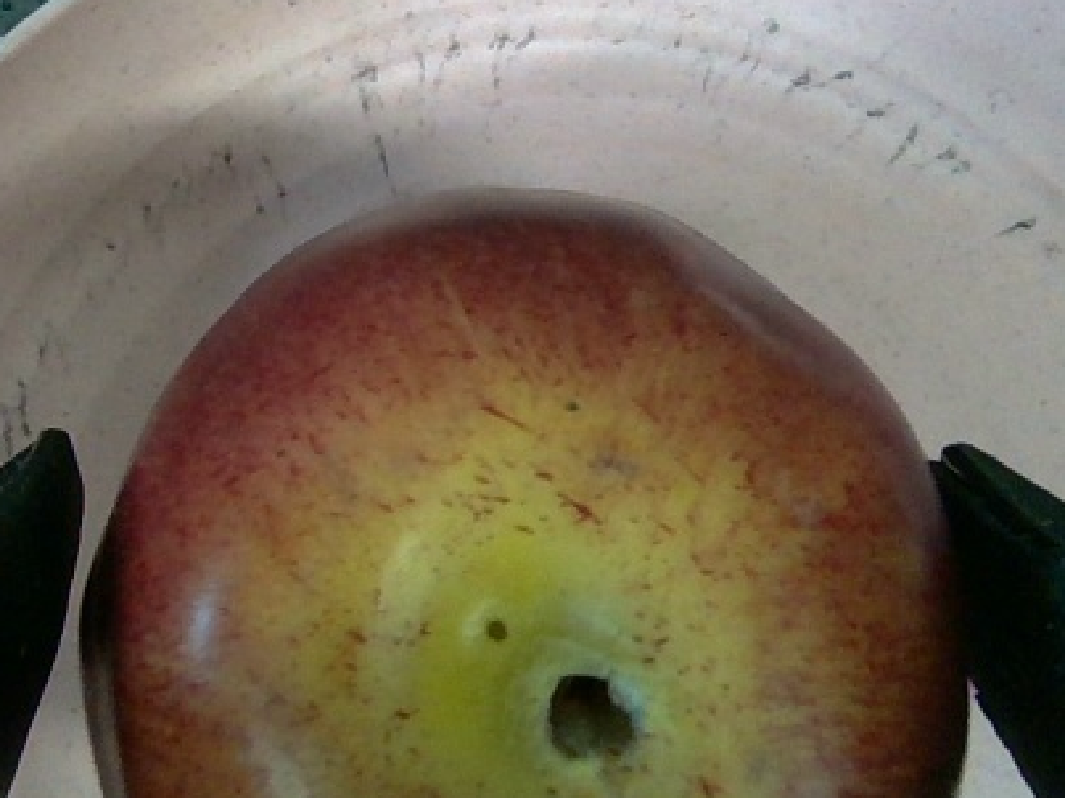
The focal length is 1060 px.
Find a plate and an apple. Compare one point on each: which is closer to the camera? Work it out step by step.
Plate: pixel (759, 40), depth ~ 16.1 cm
Apple: pixel (524, 545), depth ~ 7.0 cm
Comparison: 7.0 < 16.1
Answer: apple
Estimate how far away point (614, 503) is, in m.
0.070
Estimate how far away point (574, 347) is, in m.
0.074
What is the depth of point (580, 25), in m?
0.159
